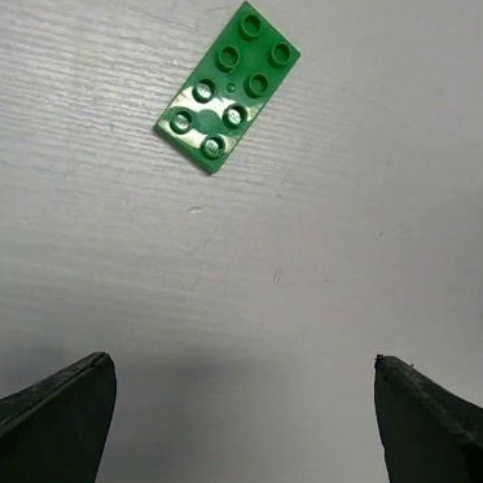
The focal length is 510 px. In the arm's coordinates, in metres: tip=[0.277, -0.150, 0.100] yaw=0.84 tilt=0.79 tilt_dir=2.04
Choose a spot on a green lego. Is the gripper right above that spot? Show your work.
Green lego: at (249, 61)
Spot straight below the gripper: (183, 317)
Error right in the picture ≈ 0.027 m
Error up in the picture ≈ 0.109 m
Picture right, in the arm's axes = (cos(yaw), sin(yaw)) = (cos(0.84), sin(0.84)) = (0.667, 0.745)
Picture up, in the arm's axes = (-sin(yaw), cos(yaw)) = (-0.745, 0.667)
Move = error right * picture right + error up * picture up = 0.027 * (0.667, 0.745) + 0.109 * (-0.745, 0.667) = (-0.063, 0.093) m
Target = tip + move = (0.277, -0.150) + (-0.063, 0.093) = (0.214, -0.057) m
Distance to move = sqrt((-0.063)^2 + 0.093^2) = 0.112 m
Lined up (within 0.02 m)? 0.112 >= 0.02, so no
